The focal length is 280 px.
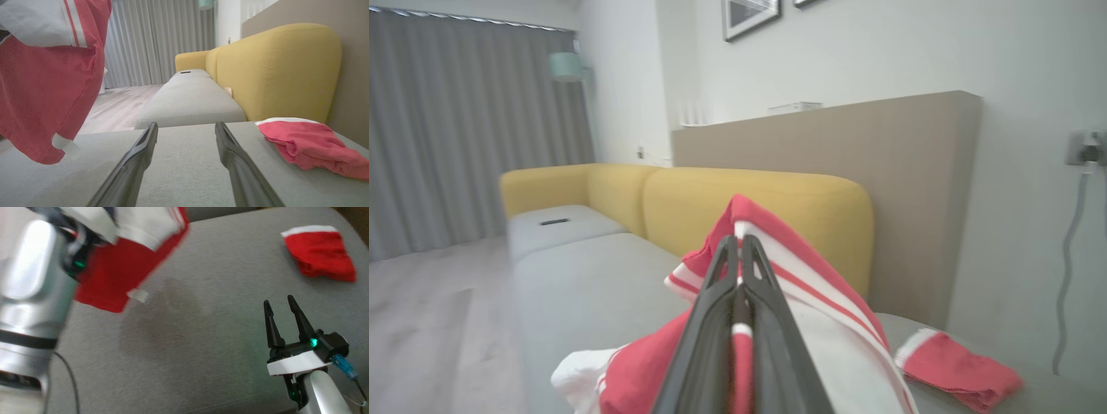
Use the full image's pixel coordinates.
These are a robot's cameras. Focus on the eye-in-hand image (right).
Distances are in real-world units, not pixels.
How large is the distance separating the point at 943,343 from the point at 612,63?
282.7 centimetres

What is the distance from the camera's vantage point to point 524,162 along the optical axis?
293.4 centimetres

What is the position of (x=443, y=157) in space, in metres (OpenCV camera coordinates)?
(-2.768, -0.586, 2.503)

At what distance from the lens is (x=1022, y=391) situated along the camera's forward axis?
1.414ft

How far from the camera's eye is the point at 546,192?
91.81 inches

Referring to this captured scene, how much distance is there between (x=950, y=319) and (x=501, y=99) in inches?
154.04

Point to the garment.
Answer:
(813, 276)

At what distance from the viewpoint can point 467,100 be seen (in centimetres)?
255.5

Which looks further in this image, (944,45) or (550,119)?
(550,119)

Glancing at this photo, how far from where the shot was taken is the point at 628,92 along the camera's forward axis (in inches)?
85.98

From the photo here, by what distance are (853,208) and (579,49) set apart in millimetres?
3627

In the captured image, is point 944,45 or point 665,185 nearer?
point 944,45

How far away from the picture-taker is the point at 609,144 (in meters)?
2.811

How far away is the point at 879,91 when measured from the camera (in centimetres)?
105.4

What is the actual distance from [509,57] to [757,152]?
310.8 cm

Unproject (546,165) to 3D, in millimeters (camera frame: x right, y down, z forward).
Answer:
(-2119, -604, 3076)

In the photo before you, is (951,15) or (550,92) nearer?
(951,15)

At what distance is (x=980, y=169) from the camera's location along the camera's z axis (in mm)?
861
